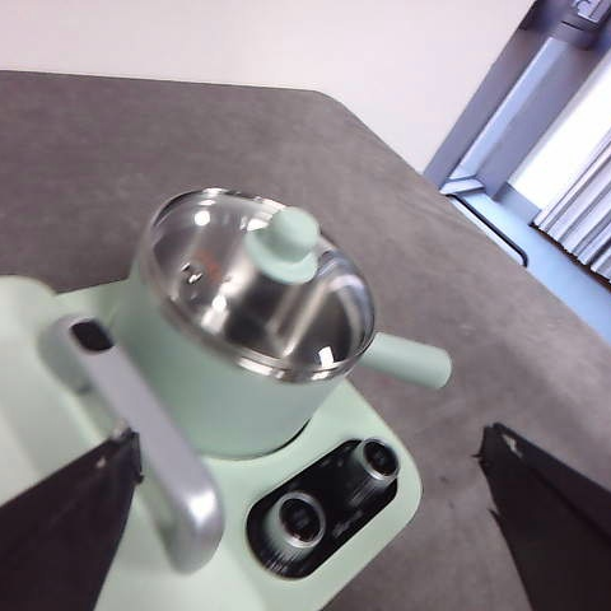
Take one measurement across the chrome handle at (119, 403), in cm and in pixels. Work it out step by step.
Actual span ~ 13.8 cm
Endpoints: (65, 317), (213, 553)
Apparent span = sqrt((213 - 65)**2 + (553 - 317)**2) = 279 px
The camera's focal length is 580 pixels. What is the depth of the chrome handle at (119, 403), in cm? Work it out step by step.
Distance from the camera = focal length * actual span / apparent span = 580 * 13.8 / 279 = 28.7 cm
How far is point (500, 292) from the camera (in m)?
0.842
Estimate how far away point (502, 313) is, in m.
0.796
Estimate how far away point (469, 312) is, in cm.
75.7
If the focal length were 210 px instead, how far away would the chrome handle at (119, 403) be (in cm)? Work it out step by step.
Distance from the camera = focal length * actual span / apparent span = 210 * 13.8 / 279 = 10.4 cm
